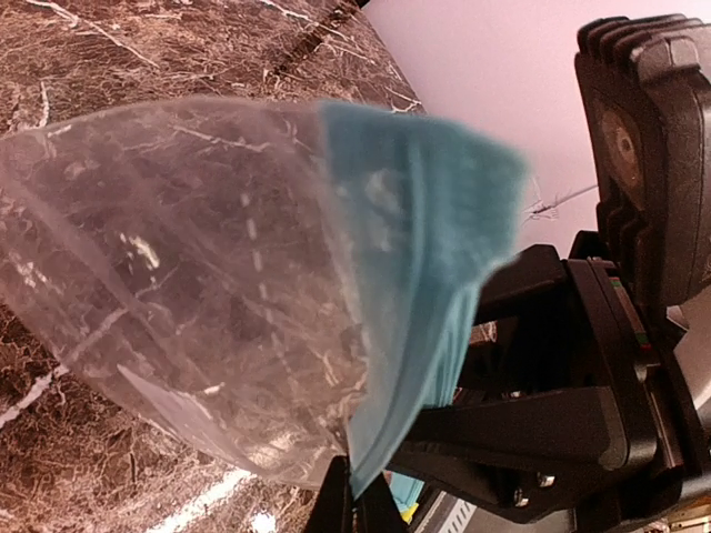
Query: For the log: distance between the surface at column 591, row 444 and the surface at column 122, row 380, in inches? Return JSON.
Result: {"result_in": 8}
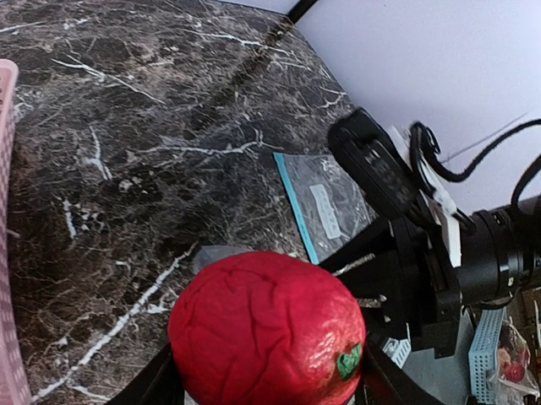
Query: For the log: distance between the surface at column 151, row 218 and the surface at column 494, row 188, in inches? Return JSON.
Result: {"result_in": 30}
